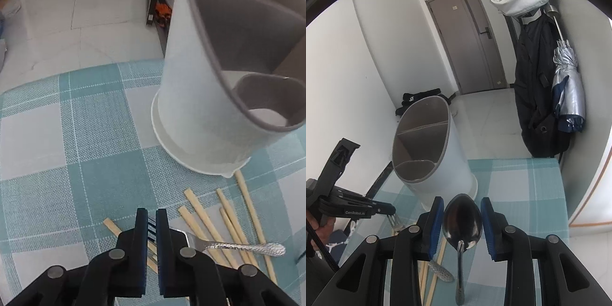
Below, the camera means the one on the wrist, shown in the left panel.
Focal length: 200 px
sensor-to-point (48, 157) distance	17 centimeters
depth to the teal checked tablecloth at (60, 154)	17 centimeters
camera-to-silver fork at (243, 247) distance	16 centimeters
point (125, 183) range from camera	17 centimeters
camera range to point (299, 239)	17 centimeters
point (276, 36) distance from lens	10 centimeters
